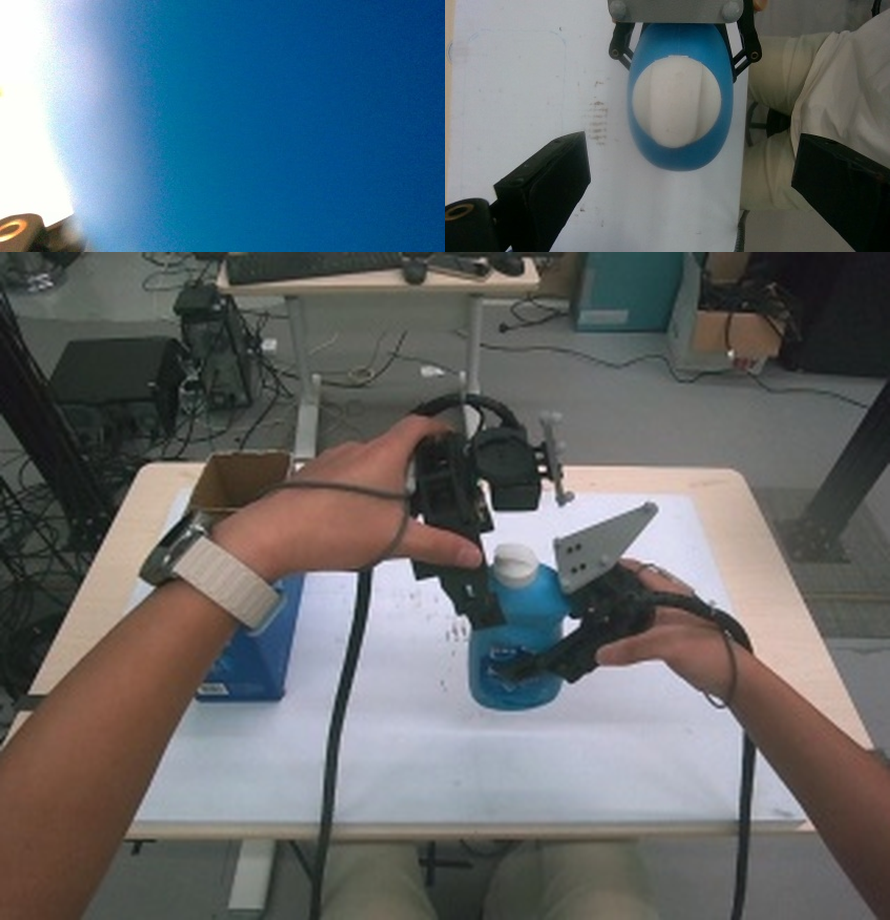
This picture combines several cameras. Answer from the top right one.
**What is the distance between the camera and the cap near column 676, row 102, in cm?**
9.3 centimeters.

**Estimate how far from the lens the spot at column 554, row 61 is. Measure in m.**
0.375 meters.

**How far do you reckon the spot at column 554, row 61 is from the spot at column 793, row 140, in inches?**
18.8 inches.

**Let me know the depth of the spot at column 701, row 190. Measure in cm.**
36.5 centimeters.

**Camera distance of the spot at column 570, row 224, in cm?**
37.6 centimeters.

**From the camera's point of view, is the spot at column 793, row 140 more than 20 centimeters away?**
Yes.

